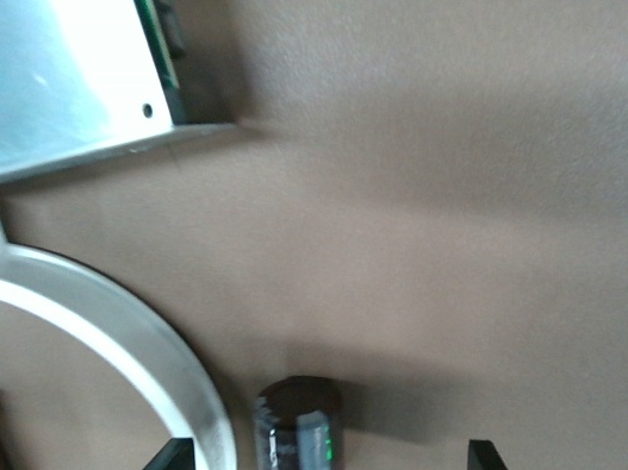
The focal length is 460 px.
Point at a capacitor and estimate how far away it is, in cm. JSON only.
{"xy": [299, 409], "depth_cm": 14.8}
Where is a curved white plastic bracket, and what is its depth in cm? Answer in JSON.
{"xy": [44, 284], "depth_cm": 14.7}
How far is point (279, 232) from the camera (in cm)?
15.0
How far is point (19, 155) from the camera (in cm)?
11.1
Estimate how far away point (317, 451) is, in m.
0.145
